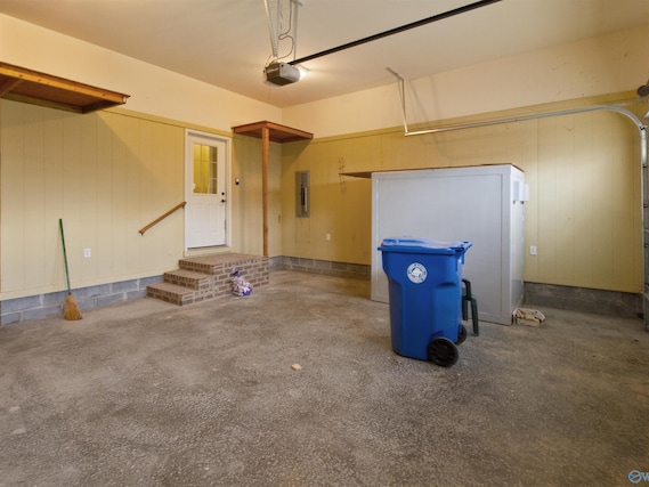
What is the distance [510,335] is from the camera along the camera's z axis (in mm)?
3884

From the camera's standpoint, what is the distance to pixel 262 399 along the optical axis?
8.26ft

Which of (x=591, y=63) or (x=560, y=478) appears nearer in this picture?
(x=560, y=478)

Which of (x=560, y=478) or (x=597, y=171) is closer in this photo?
(x=560, y=478)

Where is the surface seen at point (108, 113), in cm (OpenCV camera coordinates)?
(-302, -182, 504)

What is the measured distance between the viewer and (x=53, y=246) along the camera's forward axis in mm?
4565

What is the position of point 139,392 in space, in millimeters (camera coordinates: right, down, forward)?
(-1322, 1067, 2586)

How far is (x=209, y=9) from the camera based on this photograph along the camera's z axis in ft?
13.5

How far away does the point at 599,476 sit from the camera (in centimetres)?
184

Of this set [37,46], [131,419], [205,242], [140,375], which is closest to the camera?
[131,419]

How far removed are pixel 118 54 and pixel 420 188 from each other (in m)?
4.61

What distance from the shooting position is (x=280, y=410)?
2.39 metres

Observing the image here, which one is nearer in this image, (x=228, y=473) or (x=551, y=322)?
(x=228, y=473)

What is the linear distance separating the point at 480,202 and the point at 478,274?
832 mm

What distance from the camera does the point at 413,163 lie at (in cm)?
632

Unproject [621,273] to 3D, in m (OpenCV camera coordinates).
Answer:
(3.68, 0.37, 4.74)

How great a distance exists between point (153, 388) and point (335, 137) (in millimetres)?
5723

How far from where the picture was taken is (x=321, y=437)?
2.11 metres

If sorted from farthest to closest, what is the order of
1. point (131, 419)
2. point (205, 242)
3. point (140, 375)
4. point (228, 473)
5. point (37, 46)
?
1. point (205, 242)
2. point (37, 46)
3. point (140, 375)
4. point (131, 419)
5. point (228, 473)

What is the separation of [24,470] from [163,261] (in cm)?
429

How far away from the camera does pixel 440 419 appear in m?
2.32

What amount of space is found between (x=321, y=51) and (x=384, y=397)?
15.0 ft

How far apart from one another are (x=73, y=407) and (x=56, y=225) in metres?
3.13
